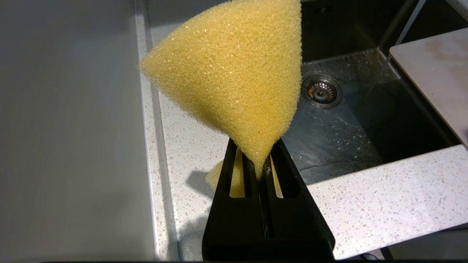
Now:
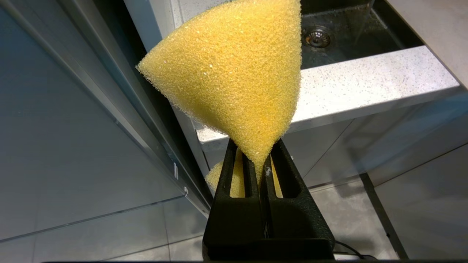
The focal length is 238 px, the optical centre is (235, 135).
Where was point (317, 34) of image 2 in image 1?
[321, 85]
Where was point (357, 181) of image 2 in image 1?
hidden
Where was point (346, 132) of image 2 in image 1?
hidden
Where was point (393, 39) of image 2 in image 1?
[409, 93]
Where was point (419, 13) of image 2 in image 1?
[450, 96]
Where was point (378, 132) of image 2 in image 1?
hidden
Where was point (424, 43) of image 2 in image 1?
[460, 141]
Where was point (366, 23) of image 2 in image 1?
[376, 72]
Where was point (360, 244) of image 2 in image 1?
out of view
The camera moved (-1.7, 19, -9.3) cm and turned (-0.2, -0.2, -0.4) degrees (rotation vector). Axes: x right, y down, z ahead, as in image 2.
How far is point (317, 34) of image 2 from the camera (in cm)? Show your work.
Match in image 1: (321, 85)
Lens distortion: small
Without the rotation = (321, 85) rotated by (0.2, 0.2, 0.4) degrees = (322, 85)
Disparity in y = 85 - 34 = 51 px
Pixels from centre = 85 - 135 = -50 px
Depth = (focal length · move down - pixels from centre · move ahead) / disparity = (238 · 19 - (-50) · (-9.3)) / 51 = (4522 - 465) / 51 = 4057 / 51 = 79.5 cm
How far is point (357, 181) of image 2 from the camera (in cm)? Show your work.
Match in image 1: hidden, so can't triangulate
Estimated depth ≈ 103.6 cm
